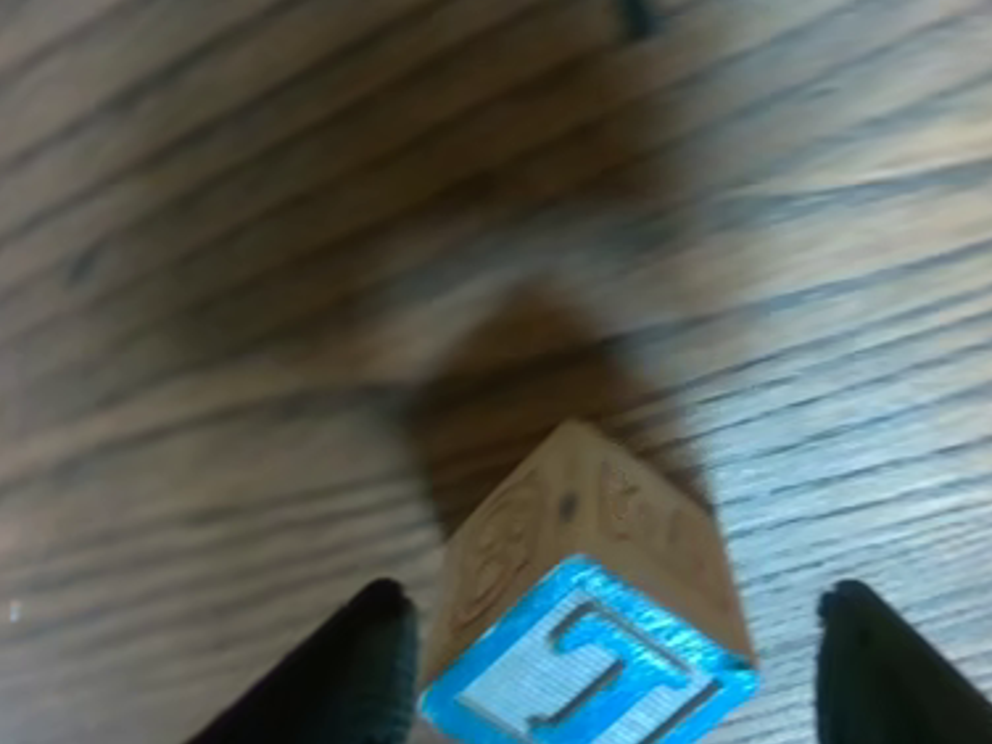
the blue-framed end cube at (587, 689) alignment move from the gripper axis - 0 centimetres left, then 1 centimetre down
